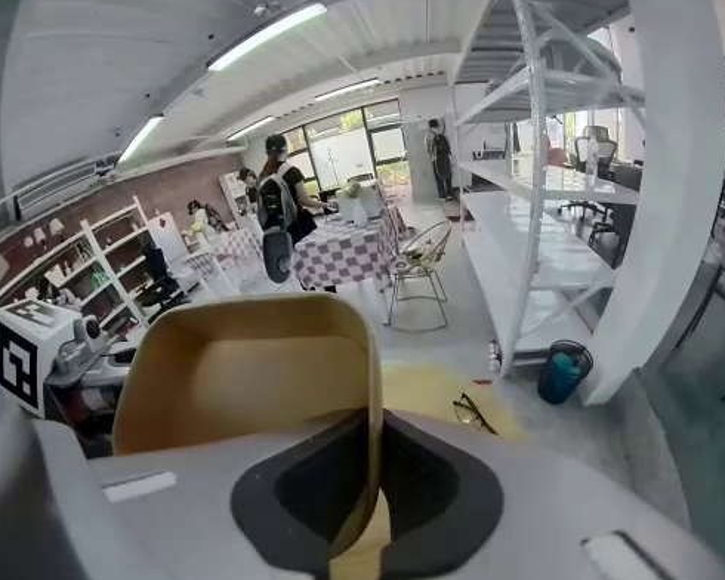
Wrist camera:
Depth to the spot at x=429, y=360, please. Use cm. Close to 139.6 centimetres.
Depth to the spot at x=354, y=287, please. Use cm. Close to 243.4 centimetres.
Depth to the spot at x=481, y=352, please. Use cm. Close to 132.0 centimetres.
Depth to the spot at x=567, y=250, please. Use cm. Close to 99.8 centimetres.
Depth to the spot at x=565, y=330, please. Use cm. Close to 103.1 centimetres.
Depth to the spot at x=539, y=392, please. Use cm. Close to 95.1 centimetres.
